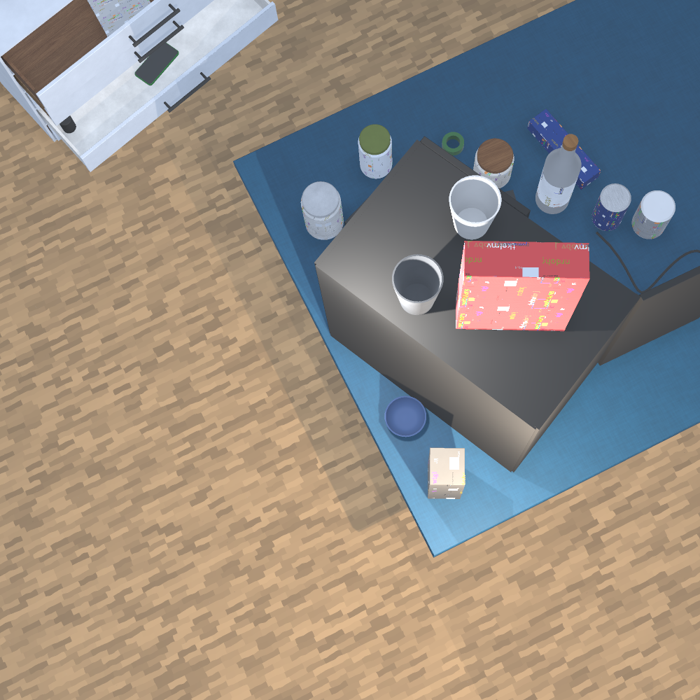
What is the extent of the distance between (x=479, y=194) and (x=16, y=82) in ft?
5.611

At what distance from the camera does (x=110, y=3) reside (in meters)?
3.212

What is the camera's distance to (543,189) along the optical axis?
252.0 centimetres

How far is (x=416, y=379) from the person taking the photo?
2.326 meters

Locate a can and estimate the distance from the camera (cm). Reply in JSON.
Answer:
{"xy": [611, 206], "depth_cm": 248.1}

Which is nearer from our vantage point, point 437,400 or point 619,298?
point 619,298

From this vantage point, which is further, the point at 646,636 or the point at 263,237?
the point at 263,237

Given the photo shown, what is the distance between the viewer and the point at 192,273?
3.464 m

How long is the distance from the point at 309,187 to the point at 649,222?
0.738 metres

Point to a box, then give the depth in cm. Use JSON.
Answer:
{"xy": [446, 473], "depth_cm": 226.6}

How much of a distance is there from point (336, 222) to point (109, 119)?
123.6 cm

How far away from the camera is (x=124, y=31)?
10.225ft

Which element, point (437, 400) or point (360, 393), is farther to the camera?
point (360, 393)

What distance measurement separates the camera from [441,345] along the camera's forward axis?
6.751ft

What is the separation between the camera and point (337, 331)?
2.468 m

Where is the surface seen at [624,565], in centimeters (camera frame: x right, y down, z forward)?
(75.4, 59.2, 318.9)

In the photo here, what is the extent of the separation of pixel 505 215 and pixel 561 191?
41.9 cm

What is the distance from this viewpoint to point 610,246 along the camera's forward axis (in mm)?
2581

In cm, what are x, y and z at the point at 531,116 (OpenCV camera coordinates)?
(41.9, -53.9, 267.7)
